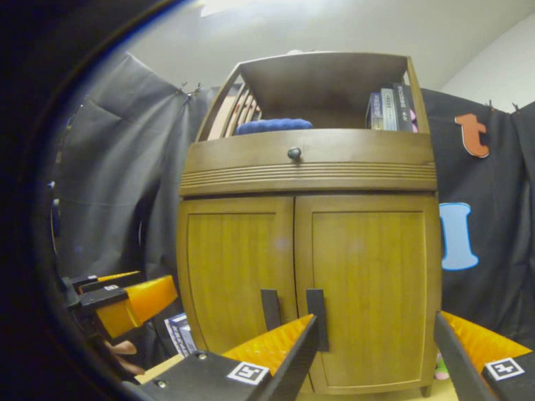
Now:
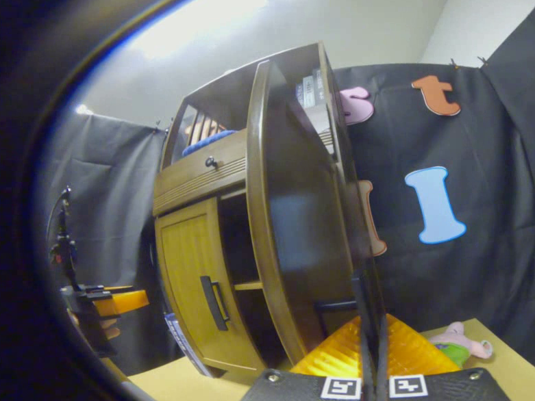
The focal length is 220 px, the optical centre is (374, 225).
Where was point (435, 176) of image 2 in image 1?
[460, 211]
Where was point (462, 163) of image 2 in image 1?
[483, 204]
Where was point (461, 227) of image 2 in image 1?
[474, 260]
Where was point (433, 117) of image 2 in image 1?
[466, 155]
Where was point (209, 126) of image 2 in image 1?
[249, 103]
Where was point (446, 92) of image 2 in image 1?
[481, 133]
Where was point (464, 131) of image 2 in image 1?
[489, 174]
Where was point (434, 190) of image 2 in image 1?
[458, 224]
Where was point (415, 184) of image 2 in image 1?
[442, 216]
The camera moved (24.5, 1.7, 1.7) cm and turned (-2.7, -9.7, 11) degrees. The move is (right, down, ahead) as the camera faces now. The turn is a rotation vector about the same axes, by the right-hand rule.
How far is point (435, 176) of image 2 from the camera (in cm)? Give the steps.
Same point in image 1: (460, 211)
Lens distortion: too large to triangulate
Estimated depth ≈ 76.1 cm
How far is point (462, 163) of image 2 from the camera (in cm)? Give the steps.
Same point in image 1: (483, 204)
Lens distortion: too large to triangulate
Estimated depth ≈ 75.7 cm
